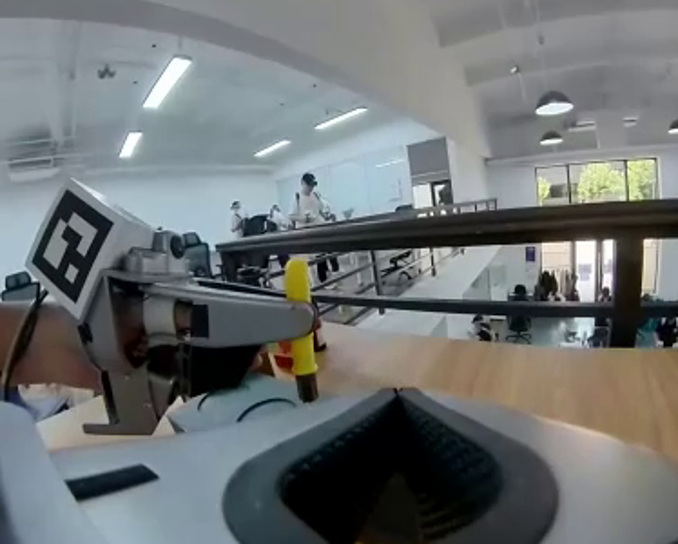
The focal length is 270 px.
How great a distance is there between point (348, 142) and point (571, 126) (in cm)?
512.1

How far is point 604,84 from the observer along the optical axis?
10.565 feet

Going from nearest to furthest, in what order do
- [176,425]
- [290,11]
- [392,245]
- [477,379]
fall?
[176,425], [477,379], [392,245], [290,11]

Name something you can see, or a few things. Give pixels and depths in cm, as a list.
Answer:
- screwdriver (303, 352): 18.5 cm

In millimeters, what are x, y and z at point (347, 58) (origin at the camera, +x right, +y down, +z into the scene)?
(-2, -1759, 1924)

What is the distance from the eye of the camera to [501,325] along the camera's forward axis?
17.637ft

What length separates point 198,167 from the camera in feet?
20.762

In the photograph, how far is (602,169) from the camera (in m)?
4.218

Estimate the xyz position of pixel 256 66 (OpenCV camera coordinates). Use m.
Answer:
(-1.486, -3.303, 3.846)

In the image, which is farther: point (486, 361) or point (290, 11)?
point (290, 11)

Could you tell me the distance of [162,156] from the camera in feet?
18.601

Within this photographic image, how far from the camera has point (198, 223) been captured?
651.9 centimetres

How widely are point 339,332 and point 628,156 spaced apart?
7.416 metres

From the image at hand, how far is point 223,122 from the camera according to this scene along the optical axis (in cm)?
592.8

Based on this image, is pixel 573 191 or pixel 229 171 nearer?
pixel 573 191

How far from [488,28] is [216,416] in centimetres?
501.6

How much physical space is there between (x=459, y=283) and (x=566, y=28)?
4.335 metres

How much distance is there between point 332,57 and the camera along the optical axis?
1.800m
